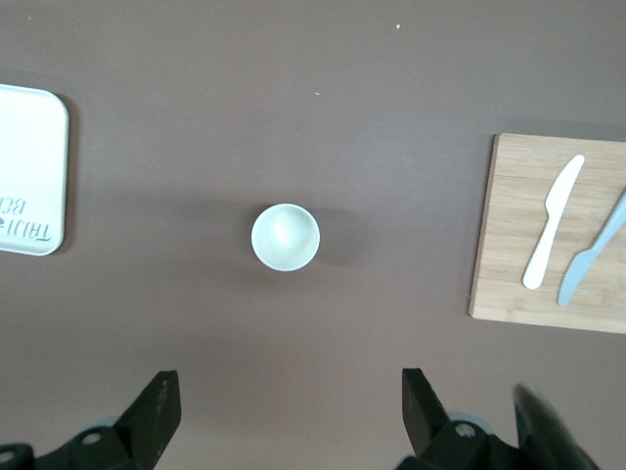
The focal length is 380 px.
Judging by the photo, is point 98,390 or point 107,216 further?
point 98,390

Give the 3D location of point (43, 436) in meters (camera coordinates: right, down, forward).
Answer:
(-0.414, 0.304, 0.572)

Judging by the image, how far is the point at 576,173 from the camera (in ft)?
1.519

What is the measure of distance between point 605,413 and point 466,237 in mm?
318

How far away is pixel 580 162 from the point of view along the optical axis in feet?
1.511

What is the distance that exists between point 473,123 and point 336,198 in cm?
19.5

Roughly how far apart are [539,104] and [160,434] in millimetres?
526

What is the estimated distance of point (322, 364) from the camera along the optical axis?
0.530 metres

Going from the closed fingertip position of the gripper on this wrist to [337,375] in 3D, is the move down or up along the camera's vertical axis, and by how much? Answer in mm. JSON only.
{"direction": "down", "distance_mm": 136}

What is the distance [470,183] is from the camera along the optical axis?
0.484m

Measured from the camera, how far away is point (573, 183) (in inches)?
18.31

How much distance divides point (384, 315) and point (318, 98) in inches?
11.78

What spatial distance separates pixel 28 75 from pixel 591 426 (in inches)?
35.36

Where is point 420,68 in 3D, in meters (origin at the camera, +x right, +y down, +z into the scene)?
(0.130, -0.209, 0.467)

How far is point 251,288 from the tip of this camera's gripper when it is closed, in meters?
0.365

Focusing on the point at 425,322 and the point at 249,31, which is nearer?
the point at 249,31

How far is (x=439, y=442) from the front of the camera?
0.100 meters

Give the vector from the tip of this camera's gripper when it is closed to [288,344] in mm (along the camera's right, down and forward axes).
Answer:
(-27, 90, 365)

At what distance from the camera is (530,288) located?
19.17 inches

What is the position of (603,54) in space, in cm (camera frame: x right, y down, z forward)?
(34.7, -22.0, 45.3)

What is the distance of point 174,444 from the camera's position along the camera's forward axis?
0.562 m

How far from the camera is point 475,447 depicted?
0.096m

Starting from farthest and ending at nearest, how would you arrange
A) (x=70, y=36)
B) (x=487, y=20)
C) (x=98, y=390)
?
(x=98, y=390) > (x=70, y=36) > (x=487, y=20)

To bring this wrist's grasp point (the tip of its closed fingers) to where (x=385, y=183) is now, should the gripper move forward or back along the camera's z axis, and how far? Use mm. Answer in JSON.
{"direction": "forward", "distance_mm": 326}

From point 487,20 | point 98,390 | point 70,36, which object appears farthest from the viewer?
point 98,390

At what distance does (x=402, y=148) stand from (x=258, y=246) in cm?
22.0

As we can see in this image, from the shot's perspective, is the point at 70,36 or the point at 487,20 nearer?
the point at 487,20
